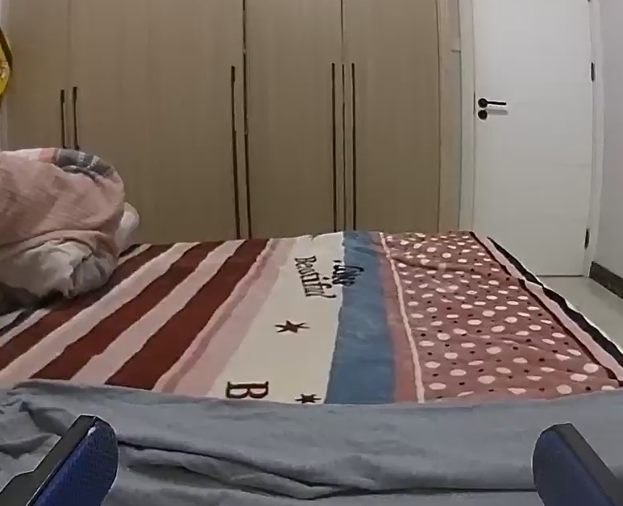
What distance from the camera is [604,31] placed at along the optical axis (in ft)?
7.631

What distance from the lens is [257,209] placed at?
2174mm

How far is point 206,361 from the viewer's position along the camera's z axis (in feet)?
2.153

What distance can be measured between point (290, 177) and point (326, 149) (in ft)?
0.651

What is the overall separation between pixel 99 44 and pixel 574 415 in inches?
91.61

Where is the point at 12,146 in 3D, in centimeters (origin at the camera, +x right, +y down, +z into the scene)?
(-151.8, -56.1, 215.8)

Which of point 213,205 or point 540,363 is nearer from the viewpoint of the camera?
point 540,363

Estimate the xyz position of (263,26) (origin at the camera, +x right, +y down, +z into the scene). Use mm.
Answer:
(-208, -979, 1986)

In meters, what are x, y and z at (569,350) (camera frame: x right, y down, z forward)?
(0.359, 0.132, 0.616)

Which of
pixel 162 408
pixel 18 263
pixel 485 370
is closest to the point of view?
pixel 162 408

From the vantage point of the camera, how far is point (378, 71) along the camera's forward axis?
201.3 cm

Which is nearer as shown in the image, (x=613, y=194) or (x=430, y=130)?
(x=430, y=130)

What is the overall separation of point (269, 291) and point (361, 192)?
127.5 cm

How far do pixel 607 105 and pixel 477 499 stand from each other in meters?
2.842

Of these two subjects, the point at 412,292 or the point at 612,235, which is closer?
the point at 412,292

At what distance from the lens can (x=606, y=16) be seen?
227.3 centimetres

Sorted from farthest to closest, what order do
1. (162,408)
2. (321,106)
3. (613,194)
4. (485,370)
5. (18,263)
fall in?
(613,194) → (321,106) → (18,263) → (485,370) → (162,408)

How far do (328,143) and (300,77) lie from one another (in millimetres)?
310

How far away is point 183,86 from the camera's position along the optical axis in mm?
2060

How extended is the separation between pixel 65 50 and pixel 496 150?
2.327 m

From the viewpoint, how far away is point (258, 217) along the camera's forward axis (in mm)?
2182

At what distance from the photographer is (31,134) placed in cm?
213.9

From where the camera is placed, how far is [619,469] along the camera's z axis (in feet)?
1.089
